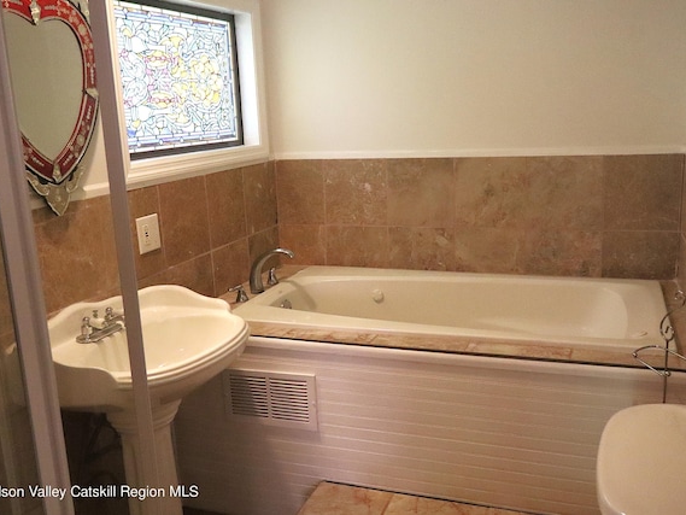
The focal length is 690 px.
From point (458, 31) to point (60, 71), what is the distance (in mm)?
2333

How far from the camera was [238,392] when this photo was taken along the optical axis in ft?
8.02

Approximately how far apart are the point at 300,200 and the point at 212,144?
530 millimetres

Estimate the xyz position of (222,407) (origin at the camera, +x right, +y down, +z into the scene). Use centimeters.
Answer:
(-43, 53, 247)

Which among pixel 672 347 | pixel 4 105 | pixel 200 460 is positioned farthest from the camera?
pixel 200 460

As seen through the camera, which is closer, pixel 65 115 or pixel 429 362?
pixel 65 115

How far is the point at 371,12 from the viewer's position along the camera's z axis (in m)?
3.00

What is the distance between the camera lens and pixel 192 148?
280 centimetres

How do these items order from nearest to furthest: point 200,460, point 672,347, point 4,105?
1. point 4,105
2. point 672,347
3. point 200,460

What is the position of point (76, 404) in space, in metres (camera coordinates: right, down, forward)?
(-0.32, 0.18, 0.85)

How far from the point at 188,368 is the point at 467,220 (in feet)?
5.41

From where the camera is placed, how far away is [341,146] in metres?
3.16

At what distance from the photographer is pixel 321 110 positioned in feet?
10.4

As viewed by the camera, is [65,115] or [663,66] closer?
[65,115]

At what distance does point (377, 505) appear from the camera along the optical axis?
7.38ft

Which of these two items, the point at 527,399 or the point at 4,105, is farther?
the point at 527,399

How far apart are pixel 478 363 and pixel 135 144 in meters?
1.43

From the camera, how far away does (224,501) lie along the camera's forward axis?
8.35 feet

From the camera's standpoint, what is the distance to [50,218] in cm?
87

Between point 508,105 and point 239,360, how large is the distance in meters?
1.52

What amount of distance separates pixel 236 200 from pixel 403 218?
750mm

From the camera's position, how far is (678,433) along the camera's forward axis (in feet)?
4.55

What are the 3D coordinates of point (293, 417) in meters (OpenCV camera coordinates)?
(-0.17, 0.55, 2.38)
